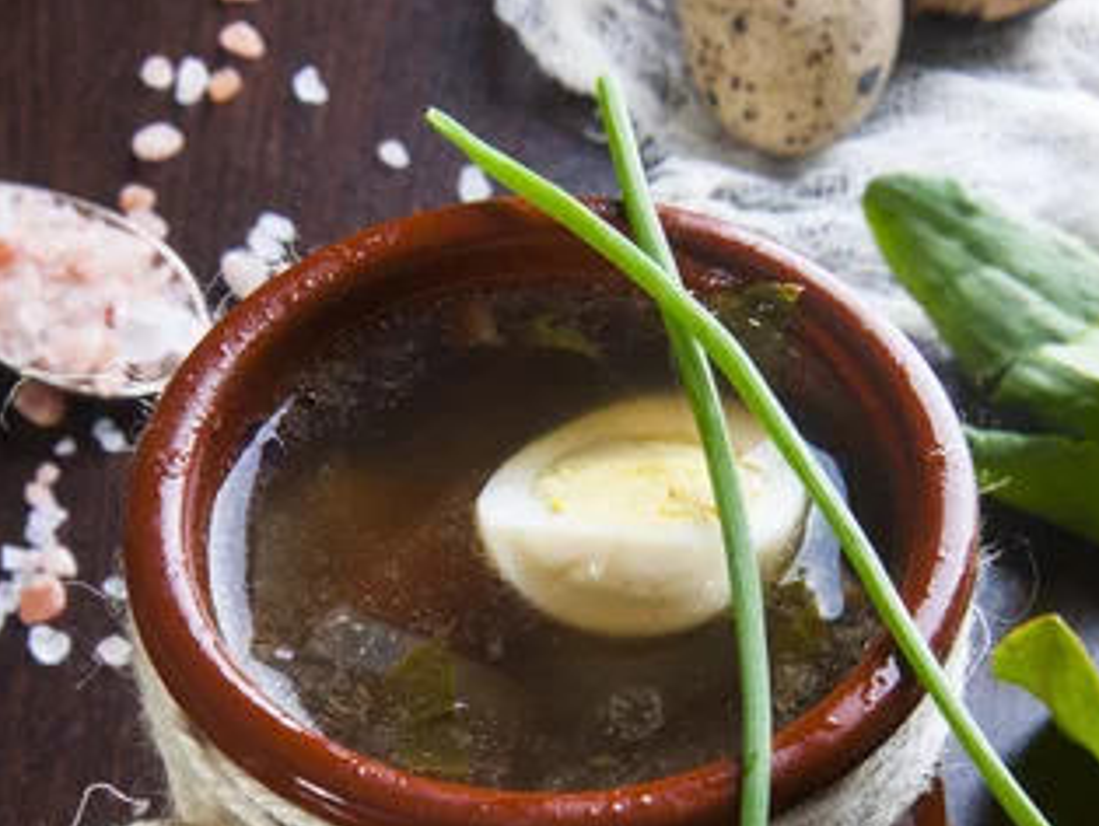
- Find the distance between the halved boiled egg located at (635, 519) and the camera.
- 36.4 centimetres
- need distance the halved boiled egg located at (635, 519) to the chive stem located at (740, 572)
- 2.9 centimetres
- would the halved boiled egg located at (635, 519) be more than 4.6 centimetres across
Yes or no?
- no
